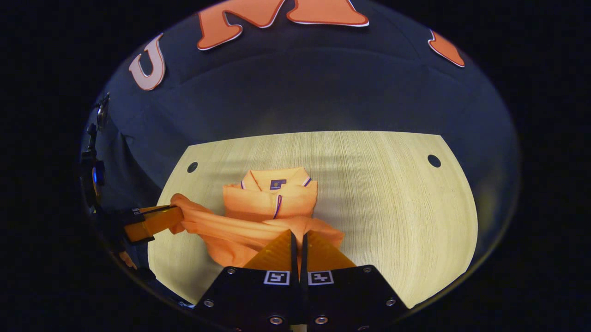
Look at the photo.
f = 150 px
Q: Is the shirt at (272, 203) more remote from the camera than point (182, 127)? Yes or no?
A: No.
Q: Is point (233, 88) more remote from the camera than point (267, 136)? Yes or no?
A: No.
Q: Is point (282, 97) more remote from the camera than point (256, 151)? Yes or no?
A: No.
